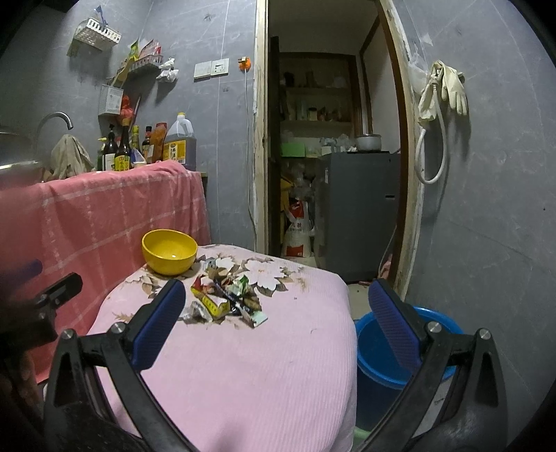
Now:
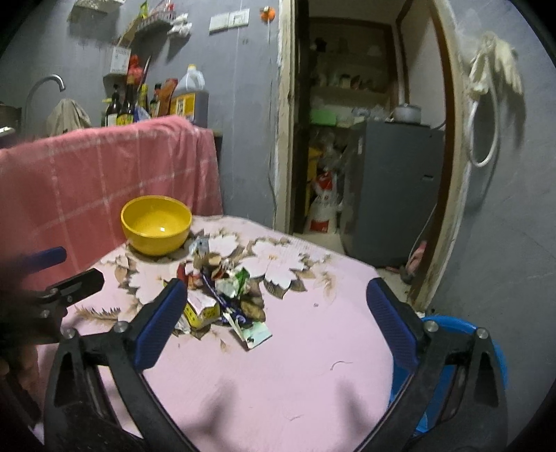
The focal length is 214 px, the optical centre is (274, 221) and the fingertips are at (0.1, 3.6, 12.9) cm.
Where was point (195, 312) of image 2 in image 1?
[216, 305]
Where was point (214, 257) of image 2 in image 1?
[222, 270]
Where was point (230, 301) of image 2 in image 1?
[237, 298]
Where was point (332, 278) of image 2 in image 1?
[305, 281]
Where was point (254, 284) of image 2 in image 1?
[251, 288]
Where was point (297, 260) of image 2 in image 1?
[279, 271]
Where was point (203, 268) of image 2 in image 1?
[215, 279]
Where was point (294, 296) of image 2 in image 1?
[279, 294]
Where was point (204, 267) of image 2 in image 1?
[215, 278]
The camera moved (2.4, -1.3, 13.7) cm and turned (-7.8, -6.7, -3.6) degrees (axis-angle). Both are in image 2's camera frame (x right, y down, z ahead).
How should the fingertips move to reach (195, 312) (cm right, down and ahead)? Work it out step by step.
In image 1: (216, 305)
Lens distortion: noticeable, but triangulation still works here
With the camera's turn undone = (216, 305) rotated by (7.8, 6.7, 3.6) degrees = (240, 269)
Parallax in x = 240 − 195 = 45 px
Pixels from centre = 240 − 274 = -34 px
Depth = (focal length × move right − pixels from centre × move ahead) ÷ parallax = (214 × 2.4 − (-34) × 13.7) ÷ 45 = (513.6 − (-465.8)) ÷ 45 = 979.4 ÷ 45 = 21.8 cm
Right of the camera ≈ -9.0 cm
Down from the camera ≈ 10.5 cm
Offset = (right, down, depth) − fingertips = (-9.0, 10.5, 21.8) − (0.1, 3.6, 12.9) = (-9.1, 6.9, 8.9) cm
Between the fingers? no
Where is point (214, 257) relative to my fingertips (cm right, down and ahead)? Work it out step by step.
In image 1: (222, 270)
Lens distortion: small
With the camera's turn undone = (222, 270) rotated by (7.8, 6.7, 3.6) degrees = (247, 237)
Parallax in x = 247 − 214 = 33 px
Pixels from centre = 247 − 274 = -27 px
Depth = (focal length × move right − pixels from centre × move ahead) ÷ parallax = (214 × 2.4 − (-27) × 13.7) ÷ 33 = (513.6 − (-369.9)) ÷ 33 = 883.5 ÷ 33 = 26.8 cm
Right of the camera ≈ -7.7 cm
Down from the camera ≈ 4.7 cm
Offset = (right, down, depth) − fingertips = (-7.7, 4.7, 26.8) − (0.1, 3.6, 12.9) = (-7.8, 1.1, 13.9) cm
Between the fingers? no
